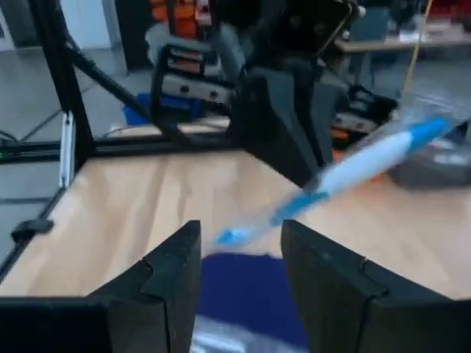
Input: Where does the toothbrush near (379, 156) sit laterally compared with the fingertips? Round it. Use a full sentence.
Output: Relative to the jaws, the side-to-side position of the toothbrush near (379, 156) is 6cm to the right.
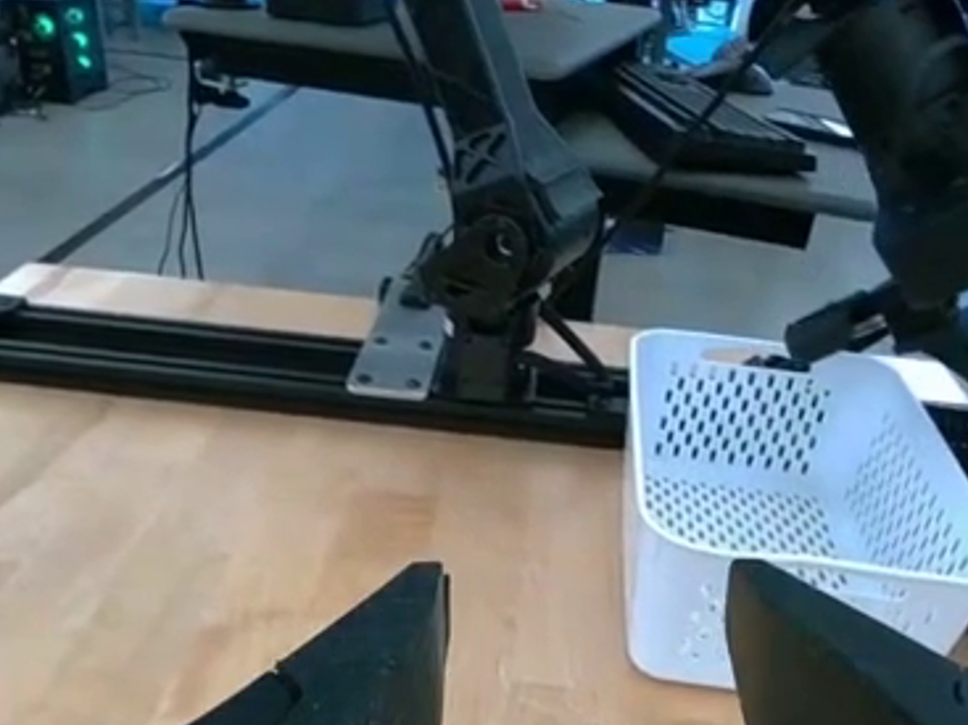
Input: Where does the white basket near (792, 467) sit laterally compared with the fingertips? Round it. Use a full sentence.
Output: Relative to the jaws, the side-to-side position of the white basket near (792, 467) is 16cm to the right.
